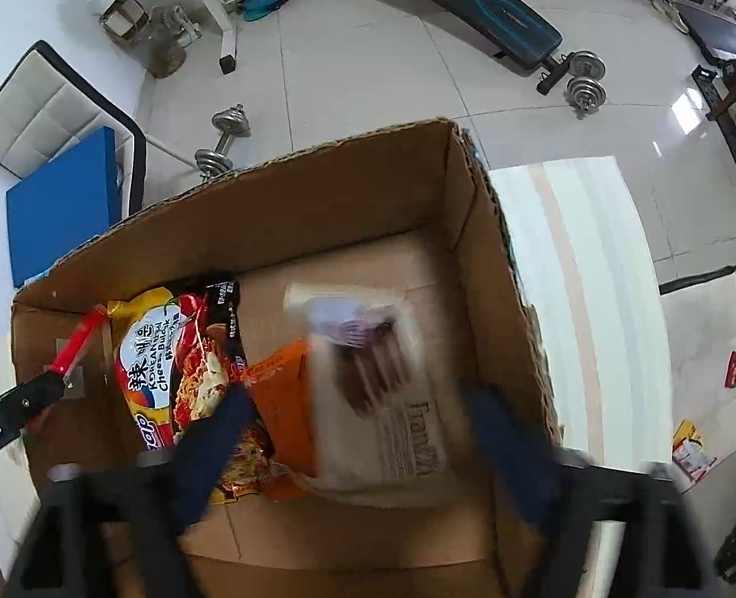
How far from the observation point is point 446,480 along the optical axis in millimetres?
183

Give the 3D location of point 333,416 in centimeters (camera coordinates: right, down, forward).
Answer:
(-1.7, 5.9, 16.8)

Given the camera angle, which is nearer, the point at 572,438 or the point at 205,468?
the point at 205,468

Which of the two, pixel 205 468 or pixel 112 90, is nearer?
pixel 205 468

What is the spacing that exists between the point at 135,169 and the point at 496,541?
0.93m

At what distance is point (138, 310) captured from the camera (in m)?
0.21

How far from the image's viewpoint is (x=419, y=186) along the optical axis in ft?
0.51

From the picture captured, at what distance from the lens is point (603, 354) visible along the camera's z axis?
19.2 cm

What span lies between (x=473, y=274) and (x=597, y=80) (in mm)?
1210

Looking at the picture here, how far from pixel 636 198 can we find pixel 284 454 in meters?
1.15

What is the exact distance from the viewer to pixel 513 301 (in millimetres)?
106

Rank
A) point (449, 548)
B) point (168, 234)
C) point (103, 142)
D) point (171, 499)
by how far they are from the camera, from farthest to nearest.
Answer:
1. point (103, 142)
2. point (449, 548)
3. point (168, 234)
4. point (171, 499)

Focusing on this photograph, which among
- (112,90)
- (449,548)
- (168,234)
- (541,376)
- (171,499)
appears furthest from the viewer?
(112,90)

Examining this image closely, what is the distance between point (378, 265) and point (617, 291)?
0.17m

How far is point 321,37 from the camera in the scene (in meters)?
1.06

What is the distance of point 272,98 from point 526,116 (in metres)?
0.87

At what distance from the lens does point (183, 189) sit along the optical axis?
1073 millimetres

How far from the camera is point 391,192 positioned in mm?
158

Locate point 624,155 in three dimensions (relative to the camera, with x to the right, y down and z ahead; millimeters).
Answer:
(830, -456, 820)

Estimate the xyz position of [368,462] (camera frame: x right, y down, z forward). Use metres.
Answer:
(0.000, 0.083, 0.162)

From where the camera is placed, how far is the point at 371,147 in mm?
121

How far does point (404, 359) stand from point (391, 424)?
0.111 ft

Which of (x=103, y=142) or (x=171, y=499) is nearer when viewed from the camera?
(x=171, y=499)
